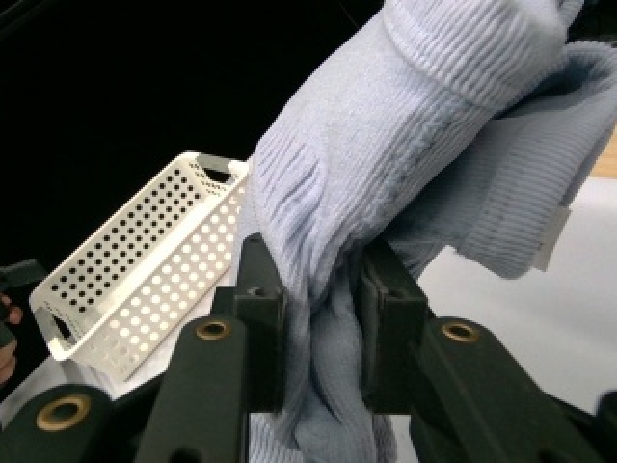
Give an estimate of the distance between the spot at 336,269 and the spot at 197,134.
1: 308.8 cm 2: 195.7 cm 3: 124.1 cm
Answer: 3
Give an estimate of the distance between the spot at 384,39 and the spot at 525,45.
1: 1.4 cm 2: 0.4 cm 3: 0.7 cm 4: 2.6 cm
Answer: 4
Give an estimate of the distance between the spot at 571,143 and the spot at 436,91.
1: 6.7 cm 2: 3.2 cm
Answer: 2
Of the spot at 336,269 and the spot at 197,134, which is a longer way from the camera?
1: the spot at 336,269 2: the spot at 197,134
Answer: 2
